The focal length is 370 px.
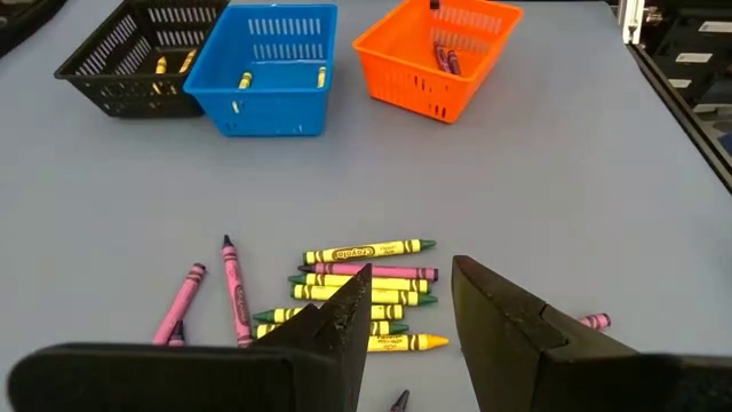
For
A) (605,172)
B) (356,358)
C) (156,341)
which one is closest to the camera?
(356,358)

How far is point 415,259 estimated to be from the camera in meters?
0.255

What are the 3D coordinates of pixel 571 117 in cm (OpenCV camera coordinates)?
(19.3, -8.8, 35.1)

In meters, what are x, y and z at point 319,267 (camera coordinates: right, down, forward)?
(-0.033, 0.038, 0.245)

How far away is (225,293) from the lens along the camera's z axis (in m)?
0.239

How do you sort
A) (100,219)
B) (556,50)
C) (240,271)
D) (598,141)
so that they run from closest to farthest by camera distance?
(240,271), (100,219), (598,141), (556,50)

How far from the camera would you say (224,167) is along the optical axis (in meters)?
0.310

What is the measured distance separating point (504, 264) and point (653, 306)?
0.308 feet

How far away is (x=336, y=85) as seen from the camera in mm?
382

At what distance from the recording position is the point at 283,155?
31.9 cm

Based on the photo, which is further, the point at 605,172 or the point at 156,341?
the point at 605,172

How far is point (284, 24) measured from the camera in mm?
384

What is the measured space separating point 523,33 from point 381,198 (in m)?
0.315

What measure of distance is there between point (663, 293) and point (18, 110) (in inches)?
22.31

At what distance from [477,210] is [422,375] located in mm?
130

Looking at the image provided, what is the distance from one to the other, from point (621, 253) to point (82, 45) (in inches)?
18.73

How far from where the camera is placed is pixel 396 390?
0.665ft

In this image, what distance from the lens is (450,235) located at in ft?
0.877

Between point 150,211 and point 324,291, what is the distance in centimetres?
15.5

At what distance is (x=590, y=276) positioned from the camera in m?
0.247

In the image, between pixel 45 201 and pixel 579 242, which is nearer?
pixel 579 242

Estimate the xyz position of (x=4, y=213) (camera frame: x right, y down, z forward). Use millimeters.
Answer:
(-277, 3, 279)

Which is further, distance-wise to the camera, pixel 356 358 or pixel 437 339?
pixel 437 339
